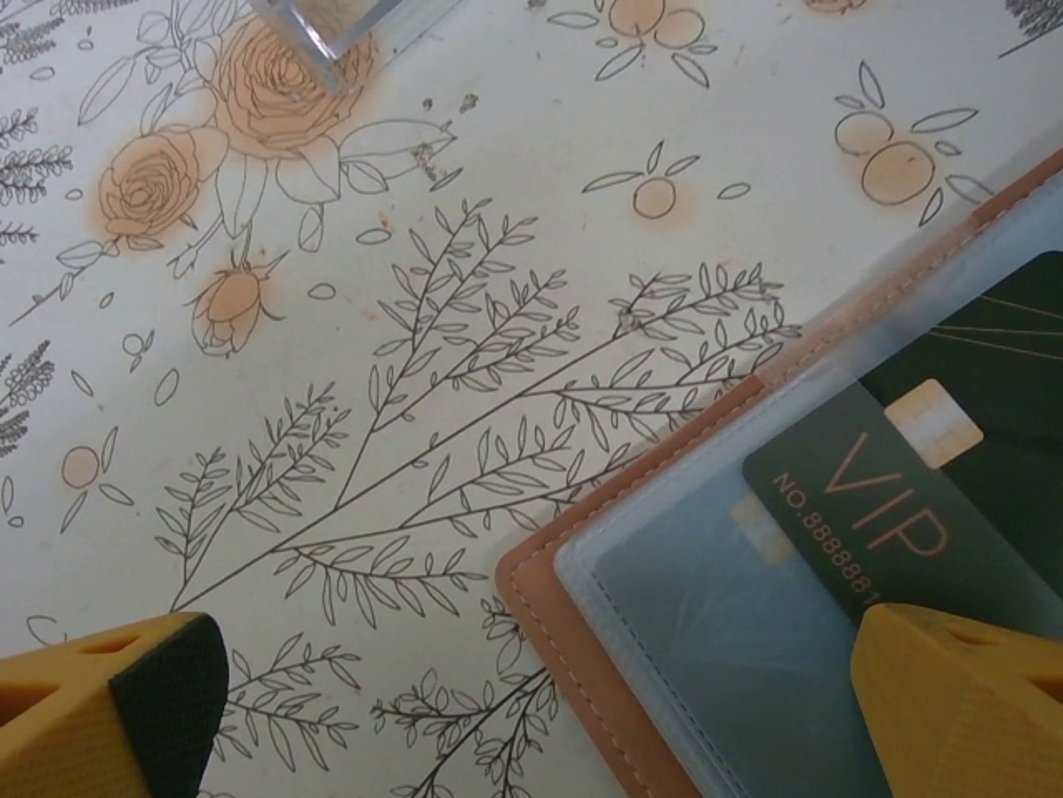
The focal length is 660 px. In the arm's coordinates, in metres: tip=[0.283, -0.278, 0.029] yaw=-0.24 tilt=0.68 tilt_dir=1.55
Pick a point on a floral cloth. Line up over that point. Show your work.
Floral cloth: pixel (334, 341)
Where the gripper would land: (558, 627)
Gap right in the picture ≈ -0.044 m
Gap up in the picture ≈ 0.055 m
Picture right, in the arm's axes = (cos(yaw), sin(yaw)) = (cos(-0.24), sin(-0.24)) = (0.971, -0.238)
Picture up, in the arm's axes = (-sin(yaw), cos(yaw)) = (0.238, 0.971)
Move = gap right * picture right + gap up * picture up = -0.044 * (0.971, -0.238) + 0.055 * (0.238, 0.971) = (-0.030, 0.064) m
Target = tip + move = (0.283, -0.278) + (-0.030, 0.064) = (0.253, -0.214) m
Length of the move = sqrt((-0.030)^2 + 0.064^2) = 0.071 m
Lined up before moving (within 0.02 m)? 0.071 >= 0.02, so no
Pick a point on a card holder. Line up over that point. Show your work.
Card holder: pixel (661, 622)
Where the gripper would land: (558, 627)
Gap right in the picture ≈ 0.018 m
Gap up in the picture ≈ 0.001 m
Picture right, in the arm's axes = (cos(yaw), sin(yaw)) = (cos(-0.24), sin(-0.24)) = (0.971, -0.238)
Picture up, in the arm's axes = (-sin(yaw), cos(yaw)) = (0.238, 0.971)
Move = gap right * picture right + gap up * picture up = 0.018 * (0.971, -0.238) + 0.001 * (0.238, 0.971) = (0.018, -0.003) m
Target = tip + move = (0.283, -0.278) + (0.018, -0.003) = (0.301, -0.281) m
Length of the move = sqrt(0.018^2 + (-0.003)^2) = 0.018 m
Lined up before moving (within 0.02 m)? 0.018 < 0.02, so yes
